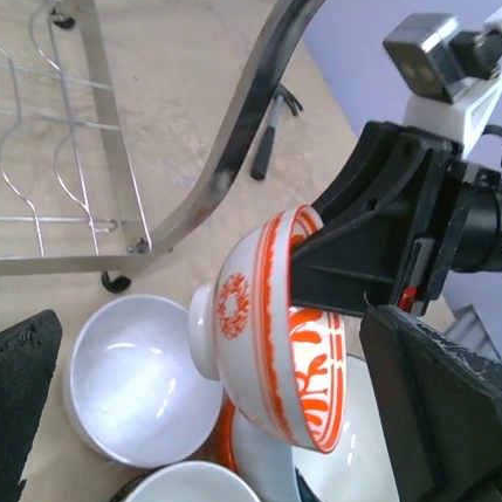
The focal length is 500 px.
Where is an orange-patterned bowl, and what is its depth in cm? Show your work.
Position in the image: (268, 345)
Edges: (245, 236), (290, 443)
Apparent size = √((290 - 245)² + (443 - 236)²) = 212 px
Actual size ≈ 9.2 cm
Distance from the camera = focal length × actual size / apparent size = 500 × 9.2 / 212 = 21.7 cm
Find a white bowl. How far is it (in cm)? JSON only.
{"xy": [141, 400], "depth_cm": 36.3}
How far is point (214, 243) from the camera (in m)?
0.48
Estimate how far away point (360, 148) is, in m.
0.28
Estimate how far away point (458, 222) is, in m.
0.26
